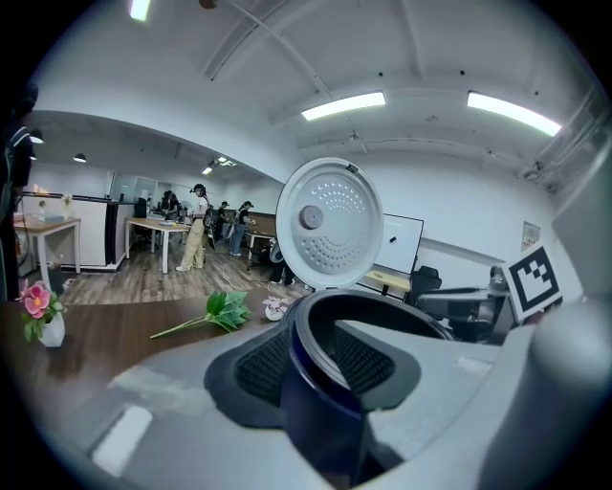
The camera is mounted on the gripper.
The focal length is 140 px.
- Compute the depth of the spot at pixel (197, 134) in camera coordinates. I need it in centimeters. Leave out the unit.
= 154.4
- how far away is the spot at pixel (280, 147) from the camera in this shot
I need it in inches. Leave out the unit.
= 109.7
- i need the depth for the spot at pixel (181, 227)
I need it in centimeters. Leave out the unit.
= 195.9
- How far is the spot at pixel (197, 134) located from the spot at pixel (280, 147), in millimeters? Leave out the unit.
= 1724
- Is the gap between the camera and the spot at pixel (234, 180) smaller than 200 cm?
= no
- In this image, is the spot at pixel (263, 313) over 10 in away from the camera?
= yes
